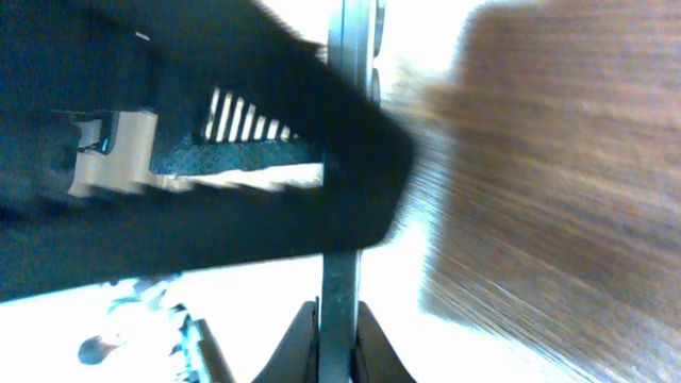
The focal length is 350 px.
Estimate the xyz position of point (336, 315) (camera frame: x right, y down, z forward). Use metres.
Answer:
(0.000, 0.026, 0.071)

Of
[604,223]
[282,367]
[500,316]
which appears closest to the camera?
[282,367]

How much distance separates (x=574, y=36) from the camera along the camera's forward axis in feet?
0.287

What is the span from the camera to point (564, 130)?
9.1 cm

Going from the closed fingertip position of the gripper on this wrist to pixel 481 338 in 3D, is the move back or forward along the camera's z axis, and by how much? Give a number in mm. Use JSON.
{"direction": "forward", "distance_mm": 25}

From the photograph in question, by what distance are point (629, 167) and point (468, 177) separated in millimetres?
44

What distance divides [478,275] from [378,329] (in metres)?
0.059

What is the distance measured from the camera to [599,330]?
8.9cm

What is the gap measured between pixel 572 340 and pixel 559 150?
53mm

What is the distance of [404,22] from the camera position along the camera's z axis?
134 mm

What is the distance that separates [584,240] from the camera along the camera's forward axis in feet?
0.295

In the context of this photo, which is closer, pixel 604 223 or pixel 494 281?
pixel 604 223

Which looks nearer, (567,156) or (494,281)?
(567,156)

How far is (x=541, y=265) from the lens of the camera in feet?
0.328

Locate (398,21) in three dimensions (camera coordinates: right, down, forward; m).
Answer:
(0.024, -0.067, 0.136)

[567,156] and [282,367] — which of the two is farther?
[567,156]

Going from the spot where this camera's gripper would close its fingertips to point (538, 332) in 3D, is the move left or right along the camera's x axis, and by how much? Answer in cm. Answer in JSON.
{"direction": "right", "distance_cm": 6.1}

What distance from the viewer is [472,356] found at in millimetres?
123

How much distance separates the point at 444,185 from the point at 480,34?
0.168ft

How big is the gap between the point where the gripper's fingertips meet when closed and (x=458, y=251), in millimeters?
54

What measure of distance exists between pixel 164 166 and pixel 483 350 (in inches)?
5.15

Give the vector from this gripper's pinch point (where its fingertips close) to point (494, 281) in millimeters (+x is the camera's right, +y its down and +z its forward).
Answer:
(52, -5, 19)

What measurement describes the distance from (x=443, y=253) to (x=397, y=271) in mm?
29

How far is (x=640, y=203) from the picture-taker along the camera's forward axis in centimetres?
8.0

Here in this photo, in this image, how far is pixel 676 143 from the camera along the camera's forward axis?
74 mm

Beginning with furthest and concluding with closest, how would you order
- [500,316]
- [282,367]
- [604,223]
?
1. [500,316]
2. [604,223]
3. [282,367]

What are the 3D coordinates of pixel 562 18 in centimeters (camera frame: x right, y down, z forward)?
(5.9, -4.5, 8.9)
